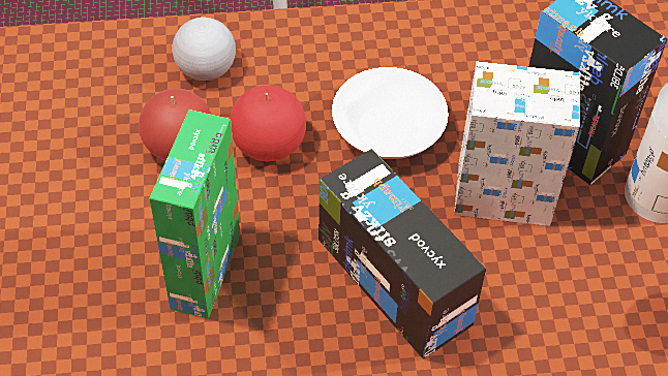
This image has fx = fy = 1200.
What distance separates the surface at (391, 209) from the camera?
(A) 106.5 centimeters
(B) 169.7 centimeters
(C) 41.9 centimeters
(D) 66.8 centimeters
(A)
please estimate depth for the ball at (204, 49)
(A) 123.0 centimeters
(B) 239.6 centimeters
(A)
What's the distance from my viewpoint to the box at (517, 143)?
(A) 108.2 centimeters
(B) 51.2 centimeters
(A)
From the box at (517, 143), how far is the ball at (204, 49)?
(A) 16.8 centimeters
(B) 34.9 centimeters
(B)
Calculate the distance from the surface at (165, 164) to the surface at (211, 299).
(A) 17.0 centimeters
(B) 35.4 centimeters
(A)
